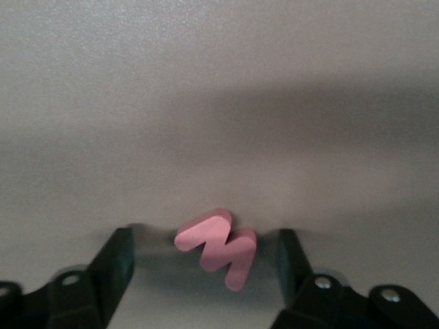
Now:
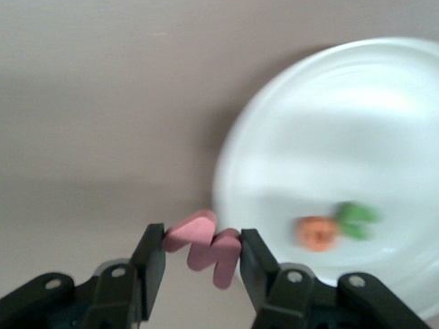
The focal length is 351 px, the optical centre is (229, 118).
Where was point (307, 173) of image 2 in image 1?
out of view
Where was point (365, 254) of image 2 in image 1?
out of view
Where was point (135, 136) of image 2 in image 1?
[383, 83]
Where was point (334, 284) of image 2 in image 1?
on the gripper
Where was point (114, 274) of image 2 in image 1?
on the gripper
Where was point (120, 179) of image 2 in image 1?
[367, 164]
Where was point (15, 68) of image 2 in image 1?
[169, 18]
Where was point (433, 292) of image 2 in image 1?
out of view
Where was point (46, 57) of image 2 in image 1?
out of view
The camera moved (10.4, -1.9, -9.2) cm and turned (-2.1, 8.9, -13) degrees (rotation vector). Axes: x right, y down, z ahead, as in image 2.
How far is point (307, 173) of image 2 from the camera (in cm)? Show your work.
In image 1: out of view, so can't triangulate
Depth: about 23.9 cm
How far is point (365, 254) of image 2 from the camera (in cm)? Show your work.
In image 1: out of view, so can't triangulate
Depth: about 25.2 cm
